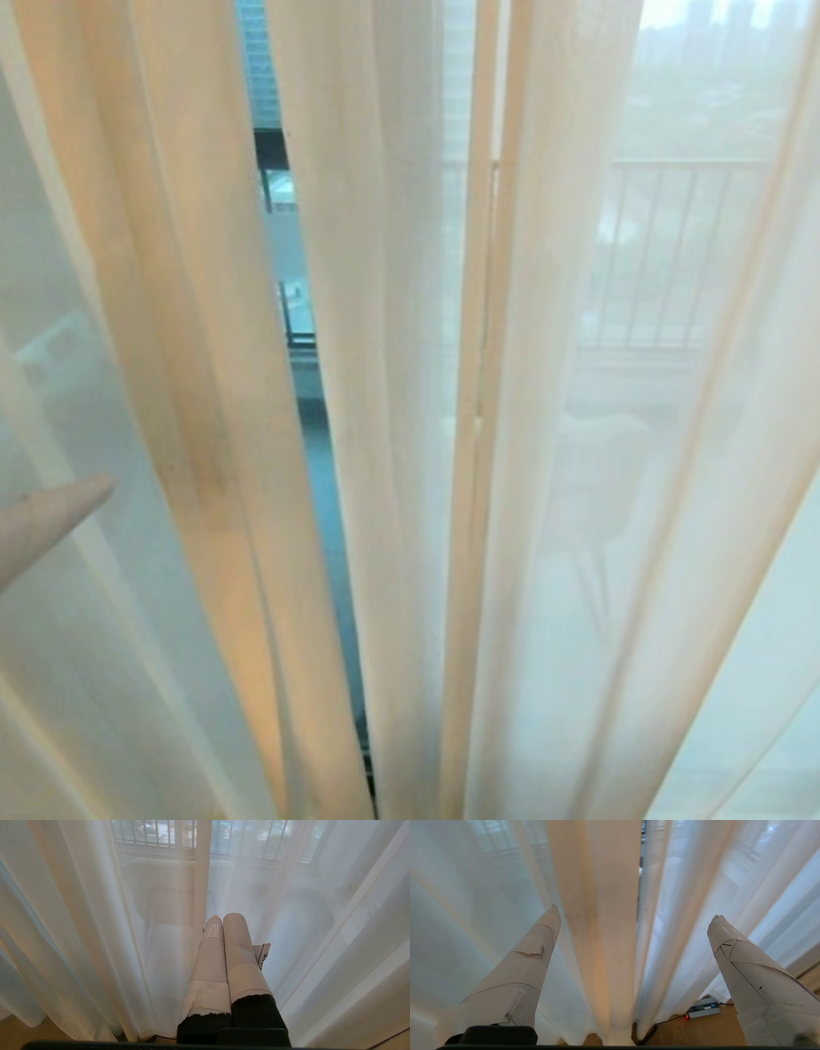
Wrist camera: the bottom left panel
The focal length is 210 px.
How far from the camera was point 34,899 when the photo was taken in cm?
50.2
